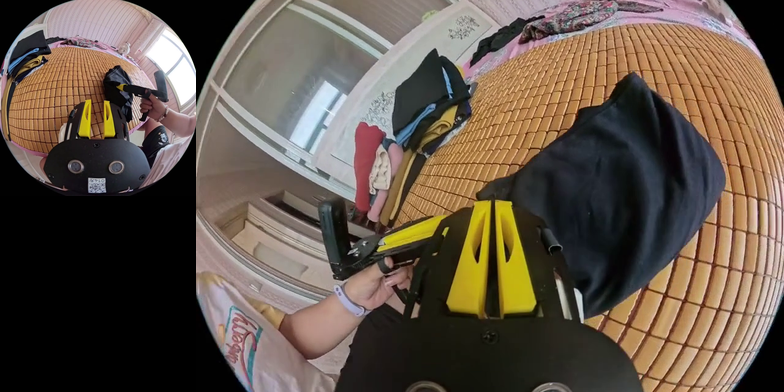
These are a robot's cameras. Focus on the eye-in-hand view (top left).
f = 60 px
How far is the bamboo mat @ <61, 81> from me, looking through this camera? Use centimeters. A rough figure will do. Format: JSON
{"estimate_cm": 24}
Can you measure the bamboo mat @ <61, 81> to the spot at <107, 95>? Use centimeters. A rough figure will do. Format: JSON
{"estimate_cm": 23}
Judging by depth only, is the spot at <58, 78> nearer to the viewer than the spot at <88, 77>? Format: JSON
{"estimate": true}
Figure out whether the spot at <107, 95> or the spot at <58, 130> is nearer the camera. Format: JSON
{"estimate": "spot at <58, 130>"}
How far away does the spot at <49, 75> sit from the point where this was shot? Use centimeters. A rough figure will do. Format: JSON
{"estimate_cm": 23}
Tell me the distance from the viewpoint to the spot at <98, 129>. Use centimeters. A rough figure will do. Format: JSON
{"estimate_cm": 21}
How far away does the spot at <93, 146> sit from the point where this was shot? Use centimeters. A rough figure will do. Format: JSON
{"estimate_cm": 4}
